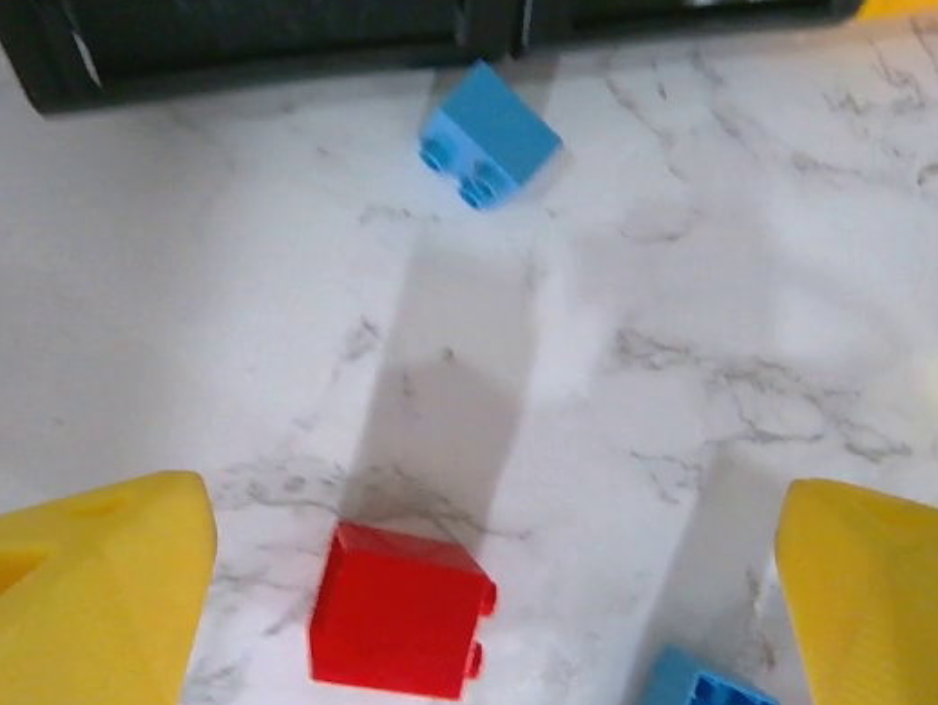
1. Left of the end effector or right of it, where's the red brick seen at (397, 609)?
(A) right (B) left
(B)
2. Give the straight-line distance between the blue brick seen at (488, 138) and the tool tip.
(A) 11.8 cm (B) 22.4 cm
(A)
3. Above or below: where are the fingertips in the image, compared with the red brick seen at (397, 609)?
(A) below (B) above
(B)
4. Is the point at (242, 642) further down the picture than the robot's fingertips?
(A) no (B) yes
(B)
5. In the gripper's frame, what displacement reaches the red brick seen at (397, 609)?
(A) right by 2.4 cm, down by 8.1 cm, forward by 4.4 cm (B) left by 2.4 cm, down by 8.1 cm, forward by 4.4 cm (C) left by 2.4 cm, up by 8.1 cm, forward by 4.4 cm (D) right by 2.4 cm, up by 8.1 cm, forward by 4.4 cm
(B)
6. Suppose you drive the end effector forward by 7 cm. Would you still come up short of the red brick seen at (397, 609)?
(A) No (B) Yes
(A)
